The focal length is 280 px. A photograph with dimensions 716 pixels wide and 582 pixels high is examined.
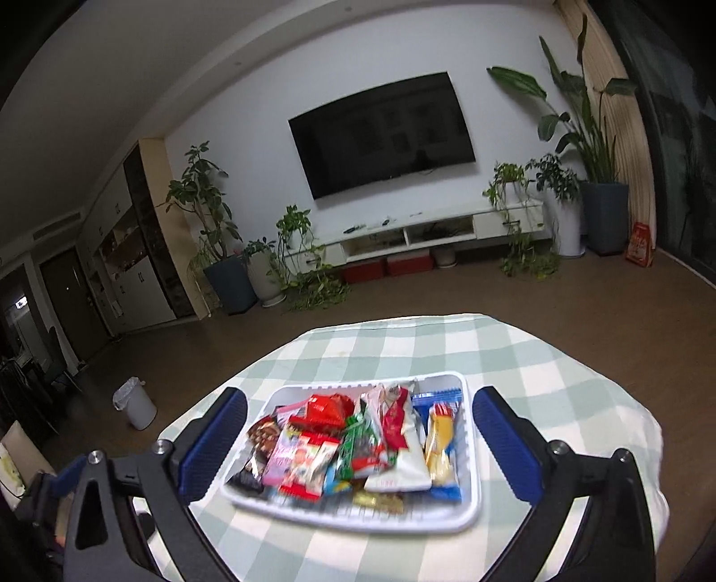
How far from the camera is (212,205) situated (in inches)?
85.18

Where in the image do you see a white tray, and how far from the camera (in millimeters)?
(468, 502), 171 millimeters

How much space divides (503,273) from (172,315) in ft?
11.675

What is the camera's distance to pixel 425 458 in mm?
221

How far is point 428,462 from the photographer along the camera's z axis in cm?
21.6

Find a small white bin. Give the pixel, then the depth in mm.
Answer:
[134,403], 1087 mm

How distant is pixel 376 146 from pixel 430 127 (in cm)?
44.3

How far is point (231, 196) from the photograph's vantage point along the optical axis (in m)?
2.298

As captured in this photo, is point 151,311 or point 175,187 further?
point 151,311

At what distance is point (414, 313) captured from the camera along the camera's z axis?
155.3 centimetres

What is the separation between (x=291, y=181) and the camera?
6.980ft

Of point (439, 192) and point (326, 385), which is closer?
point (326, 385)

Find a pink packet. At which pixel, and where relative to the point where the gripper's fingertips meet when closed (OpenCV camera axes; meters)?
[282,457], offset (-0.082, 0.119, 0.123)

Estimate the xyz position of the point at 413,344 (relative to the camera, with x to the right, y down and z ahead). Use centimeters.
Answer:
(9.1, 5.7, 45.1)

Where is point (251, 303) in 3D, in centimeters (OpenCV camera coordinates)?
(-102.9, -5.8, 250.2)

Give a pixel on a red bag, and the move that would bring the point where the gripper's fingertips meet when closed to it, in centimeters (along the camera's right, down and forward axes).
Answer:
(329, 408), offset (-3.1, 6.4, 13.9)

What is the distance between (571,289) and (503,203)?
732mm

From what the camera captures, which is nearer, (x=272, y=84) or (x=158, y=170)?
(x=272, y=84)

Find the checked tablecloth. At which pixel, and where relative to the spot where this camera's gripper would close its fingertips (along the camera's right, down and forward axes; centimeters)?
[537,372], offset (23.3, 4.5, 16.9)

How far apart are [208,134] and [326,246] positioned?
181.5cm

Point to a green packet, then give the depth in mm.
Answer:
(358, 443), 238 mm

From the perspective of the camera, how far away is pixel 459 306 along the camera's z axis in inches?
57.78

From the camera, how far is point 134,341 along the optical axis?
2.957 metres
